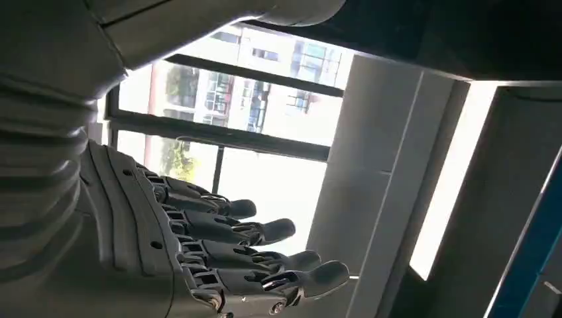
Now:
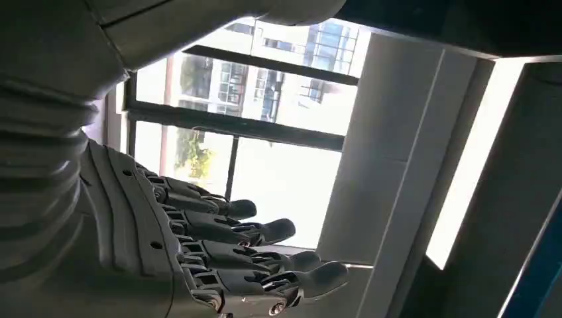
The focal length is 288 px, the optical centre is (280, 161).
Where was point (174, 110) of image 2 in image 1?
[158, 119]
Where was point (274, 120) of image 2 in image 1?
[261, 130]
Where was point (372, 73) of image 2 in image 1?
[357, 85]
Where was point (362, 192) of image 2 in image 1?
[348, 202]
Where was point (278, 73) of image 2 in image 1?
[265, 83]
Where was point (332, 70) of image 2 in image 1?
[318, 81]
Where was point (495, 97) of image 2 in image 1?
[474, 111]
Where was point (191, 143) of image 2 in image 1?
[176, 151]
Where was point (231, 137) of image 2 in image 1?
[216, 147]
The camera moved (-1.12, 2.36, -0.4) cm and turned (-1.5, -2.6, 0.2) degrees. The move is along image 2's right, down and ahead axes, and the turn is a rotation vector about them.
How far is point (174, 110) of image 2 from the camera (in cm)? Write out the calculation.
In image 1: (158, 119)
Lens distortion: small
Corrected for the turn = (158, 119) rotated by (1.5, 2.6, -0.2) degrees = (173, 112)
Parallax in y = 112 − 110 = 2 px, too small to triangulate
Depth ≈ 309.5 cm
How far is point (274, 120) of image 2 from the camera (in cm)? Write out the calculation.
In image 1: (261, 130)
Lens distortion: small
Corrected for the turn = (261, 130) rotated by (1.5, 2.6, -0.2) degrees = (274, 122)
Parallax in y = 122 − 120 = 2 px, too small to triangulate
Depth ≈ 320.1 cm
